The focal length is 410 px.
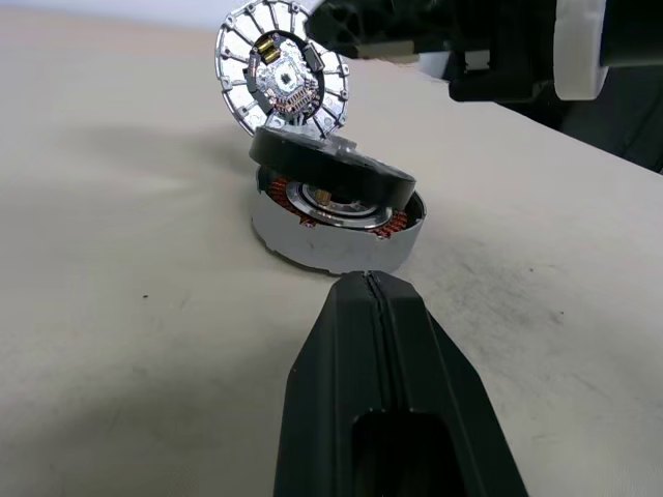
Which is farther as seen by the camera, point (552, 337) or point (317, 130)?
point (317, 130)

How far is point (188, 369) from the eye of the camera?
13.8 centimetres

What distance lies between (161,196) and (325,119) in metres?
0.113

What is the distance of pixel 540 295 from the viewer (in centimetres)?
22.3

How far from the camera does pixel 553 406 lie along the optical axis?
160 mm

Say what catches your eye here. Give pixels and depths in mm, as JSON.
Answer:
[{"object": "lid", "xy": [282, 80], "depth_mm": 247}, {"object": "motor housing", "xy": [337, 224], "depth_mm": 194}]

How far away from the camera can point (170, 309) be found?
0.159m

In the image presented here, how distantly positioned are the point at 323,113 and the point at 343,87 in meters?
0.027

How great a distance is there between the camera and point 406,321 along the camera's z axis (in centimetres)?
7.2

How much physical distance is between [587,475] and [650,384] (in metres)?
0.073

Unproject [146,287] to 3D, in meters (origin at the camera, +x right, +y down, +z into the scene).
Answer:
(-0.076, 0.015, 0.166)

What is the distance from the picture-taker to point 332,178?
175mm

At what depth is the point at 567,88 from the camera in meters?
0.119

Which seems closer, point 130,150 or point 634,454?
point 634,454

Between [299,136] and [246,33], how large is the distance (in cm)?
7.2

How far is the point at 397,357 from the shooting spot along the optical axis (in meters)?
0.065

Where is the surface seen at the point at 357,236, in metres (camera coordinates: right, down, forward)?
(0.012, -0.006, 0.183)

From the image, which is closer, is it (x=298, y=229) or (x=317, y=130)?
(x=298, y=229)
